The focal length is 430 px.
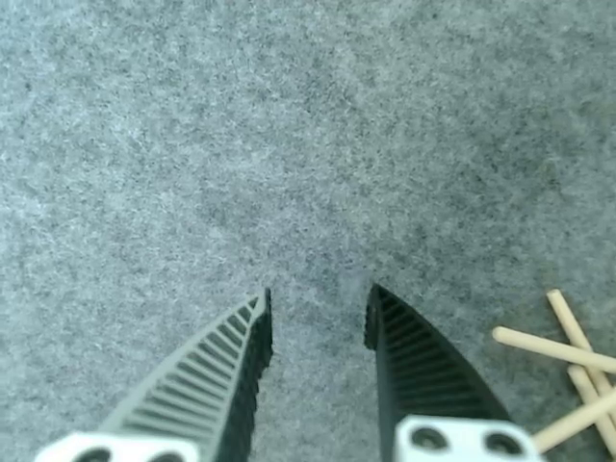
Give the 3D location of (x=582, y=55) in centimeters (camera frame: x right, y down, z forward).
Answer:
(10.0, -6.4, 15.8)

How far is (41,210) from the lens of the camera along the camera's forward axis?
0.507 ft

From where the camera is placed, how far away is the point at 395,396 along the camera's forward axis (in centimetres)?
8.9

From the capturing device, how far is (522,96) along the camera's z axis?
15.7cm

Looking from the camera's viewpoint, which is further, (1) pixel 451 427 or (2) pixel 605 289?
(2) pixel 605 289

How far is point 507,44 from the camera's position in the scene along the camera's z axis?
0.157 metres

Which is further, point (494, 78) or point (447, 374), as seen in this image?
point (494, 78)

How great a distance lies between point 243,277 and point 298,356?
1.38 inches

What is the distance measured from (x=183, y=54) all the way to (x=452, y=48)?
0.096 metres

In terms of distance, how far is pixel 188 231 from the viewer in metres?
0.156

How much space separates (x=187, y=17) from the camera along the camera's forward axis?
0.153m

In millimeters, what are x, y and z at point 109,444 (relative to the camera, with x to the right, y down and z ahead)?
(-32, 35, 71)

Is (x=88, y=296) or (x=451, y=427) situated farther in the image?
(x=88, y=296)

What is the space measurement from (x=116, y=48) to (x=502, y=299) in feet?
0.541

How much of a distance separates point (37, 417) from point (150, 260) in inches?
2.77

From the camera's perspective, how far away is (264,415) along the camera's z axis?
0.159 m

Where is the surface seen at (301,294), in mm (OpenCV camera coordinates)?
(-2, 23, 158)

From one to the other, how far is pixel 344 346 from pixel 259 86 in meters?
0.099

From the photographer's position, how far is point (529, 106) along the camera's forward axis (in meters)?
0.158

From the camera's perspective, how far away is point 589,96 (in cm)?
15.8

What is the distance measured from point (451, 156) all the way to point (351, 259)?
5.2 centimetres
